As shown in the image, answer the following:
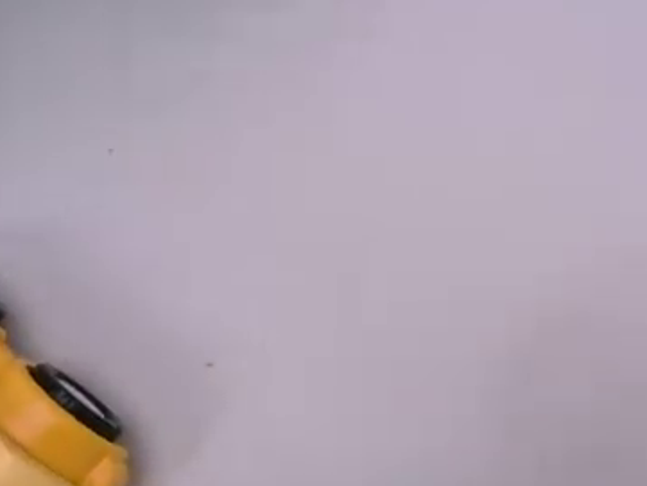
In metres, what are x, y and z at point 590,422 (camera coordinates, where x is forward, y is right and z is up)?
(0.178, 0.071, -0.048)

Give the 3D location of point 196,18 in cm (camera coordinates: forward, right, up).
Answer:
(24.7, -4.1, 7.3)

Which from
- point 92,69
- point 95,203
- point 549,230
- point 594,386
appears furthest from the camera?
point 92,69

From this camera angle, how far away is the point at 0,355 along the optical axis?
184 millimetres

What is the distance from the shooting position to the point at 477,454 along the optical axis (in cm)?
17.8

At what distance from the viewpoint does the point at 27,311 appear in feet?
0.691

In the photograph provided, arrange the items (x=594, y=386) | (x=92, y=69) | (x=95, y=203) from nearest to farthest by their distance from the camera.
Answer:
(x=594, y=386) < (x=95, y=203) < (x=92, y=69)

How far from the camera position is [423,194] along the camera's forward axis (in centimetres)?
21.1

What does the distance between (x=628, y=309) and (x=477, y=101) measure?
0.264ft

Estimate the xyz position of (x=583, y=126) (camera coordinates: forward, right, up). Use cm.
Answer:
(21.5, 8.1, 3.7)

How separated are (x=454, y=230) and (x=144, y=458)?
106mm

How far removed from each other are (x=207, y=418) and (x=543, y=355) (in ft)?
0.306

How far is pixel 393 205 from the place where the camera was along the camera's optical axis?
0.211 meters

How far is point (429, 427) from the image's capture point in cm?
18.3

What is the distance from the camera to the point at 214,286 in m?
0.207

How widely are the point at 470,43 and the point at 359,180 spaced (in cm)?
6.1

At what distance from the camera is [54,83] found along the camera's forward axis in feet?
0.795

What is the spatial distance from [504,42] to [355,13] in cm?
5.0

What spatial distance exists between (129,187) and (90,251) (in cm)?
2.3

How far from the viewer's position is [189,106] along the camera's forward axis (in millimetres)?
233

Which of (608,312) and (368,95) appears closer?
(608,312)

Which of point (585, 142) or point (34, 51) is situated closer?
point (585, 142)
